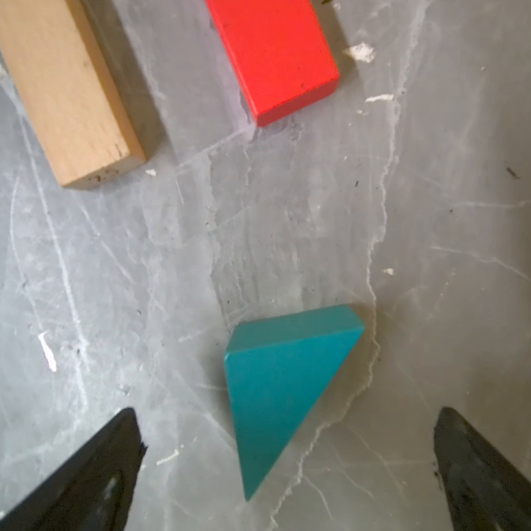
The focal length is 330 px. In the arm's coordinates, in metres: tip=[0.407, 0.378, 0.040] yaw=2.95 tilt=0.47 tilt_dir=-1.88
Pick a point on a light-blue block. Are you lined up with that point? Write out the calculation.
Light-blue block: pixel (285, 355)
Going straight down, the gripper lands at: (273, 406)
Gap right in the picture: about 0.003 m
Gap up in the picture: about 0.016 m
Picture right, in the arm's axes = (cos(yaw), sin(yaw)) = (cos(2.95), sin(2.95)) = (-0.982, 0.190)
Picture up, in the arm's axes = (-sin(yaw), cos(yaw)) = (-0.190, -0.982)
Move = gap right * picture right + gap up * picture up = 0.003 * (-0.982, 0.190) + 0.016 * (-0.190, -0.982) = (-0.006, -0.015) m
New position = tip + move = (0.407, 0.378) + (-0.006, -0.015) = (0.401, 0.363) m
Length of the move = sqrt((-0.006)^2 + (-0.015)^2) = 0.016 m
Lined up (within 0.02 m)? 0.016 < 0.02, so yes
